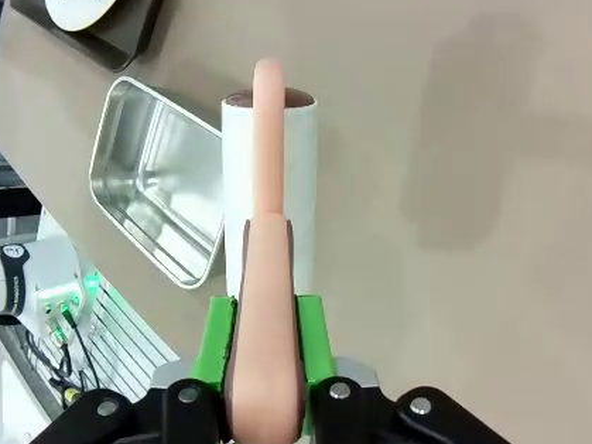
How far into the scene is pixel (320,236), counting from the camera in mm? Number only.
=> 376
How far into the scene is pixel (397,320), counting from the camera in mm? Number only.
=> 343
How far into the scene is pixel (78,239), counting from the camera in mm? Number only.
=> 593
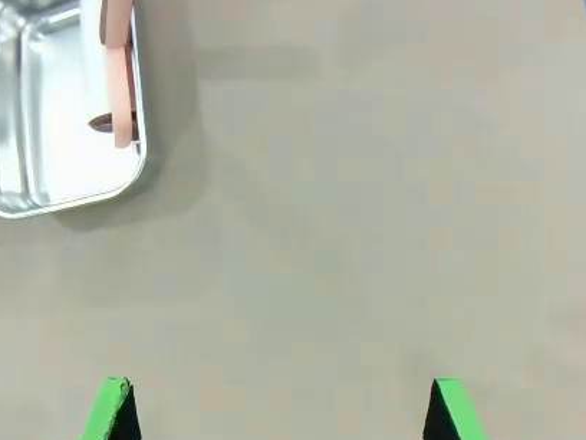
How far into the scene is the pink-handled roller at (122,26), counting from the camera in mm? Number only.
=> 274
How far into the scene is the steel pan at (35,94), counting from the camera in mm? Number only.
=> 378
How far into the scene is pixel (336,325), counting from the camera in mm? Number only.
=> 360
